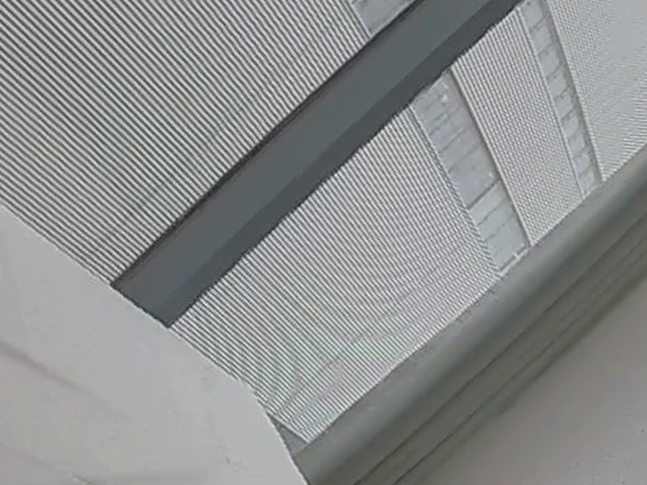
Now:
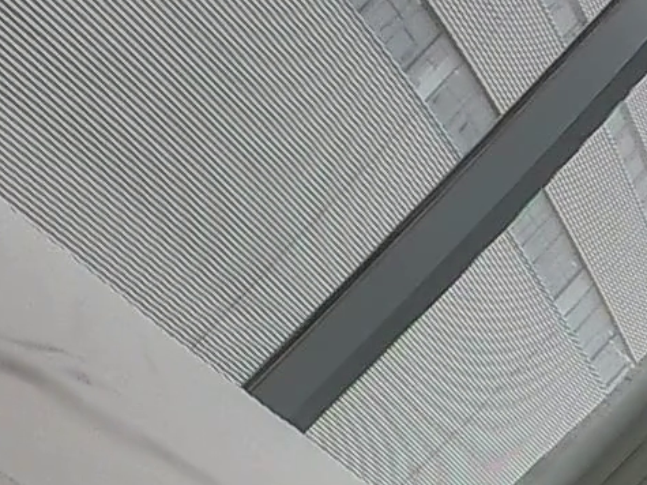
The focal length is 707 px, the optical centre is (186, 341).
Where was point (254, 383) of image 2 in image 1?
[124, 277]
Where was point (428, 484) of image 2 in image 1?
[296, 378]
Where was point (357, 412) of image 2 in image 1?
[228, 302]
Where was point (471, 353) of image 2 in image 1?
[335, 257]
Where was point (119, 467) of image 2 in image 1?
out of view
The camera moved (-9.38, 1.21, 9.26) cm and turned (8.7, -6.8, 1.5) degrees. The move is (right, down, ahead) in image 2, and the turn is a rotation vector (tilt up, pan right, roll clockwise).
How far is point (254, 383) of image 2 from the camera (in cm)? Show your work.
Match in image 1: (124, 277)
Lens distortion: small
Without the rotation = (124, 277) rotated by (-8.7, 6.8, -1.5) degrees = (208, 385)
Shift in x = 208 − 254 = -46 px
Pixels from centre = 208 − 186 = 22 px
Depth = (focal length × move right − pixels from centre × move ahead) / shift = (707 × (-9.38) − 22 × 9.26) / (-46) = (-6631.66 − 203.72) / (-46) = -6835.38 / (-46) = 148.6 cm
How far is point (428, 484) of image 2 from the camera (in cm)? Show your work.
Match in image 1: (296, 378)
Lens distortion: too large to triangulate
Depth by eye ≈ 165.6 cm
